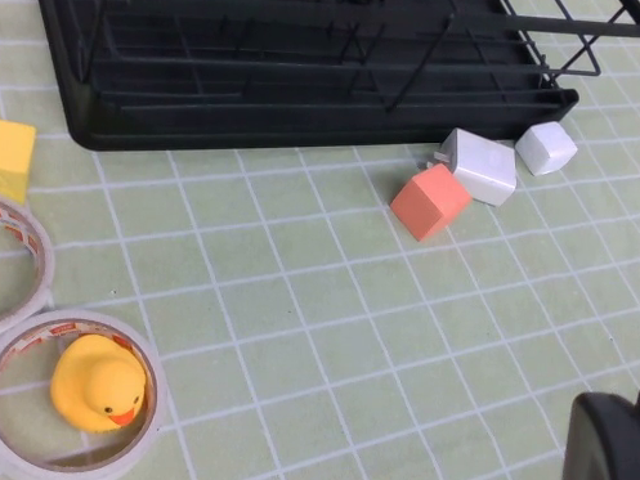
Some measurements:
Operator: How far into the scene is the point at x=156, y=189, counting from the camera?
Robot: From where the picture was taken, the point at x=156, y=189 is about 50.9cm away.
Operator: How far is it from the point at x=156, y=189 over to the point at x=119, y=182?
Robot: The distance from the point at x=156, y=189 to the point at x=119, y=182 is 2.4cm.
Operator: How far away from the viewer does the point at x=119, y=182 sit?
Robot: The depth at the point at x=119, y=182 is 50.1cm.
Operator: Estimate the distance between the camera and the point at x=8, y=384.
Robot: Looking through the camera, the point at x=8, y=384 is about 40.4cm away.
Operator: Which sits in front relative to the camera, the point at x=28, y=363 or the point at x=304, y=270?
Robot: Comparing the point at x=28, y=363 and the point at x=304, y=270, the smaller distance from the camera belongs to the point at x=28, y=363.
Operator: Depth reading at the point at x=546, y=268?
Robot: The image puts the point at x=546, y=268 at a depth of 60.7cm.
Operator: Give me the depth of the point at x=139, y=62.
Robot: The z-distance from the camera to the point at x=139, y=62 is 45.7cm.
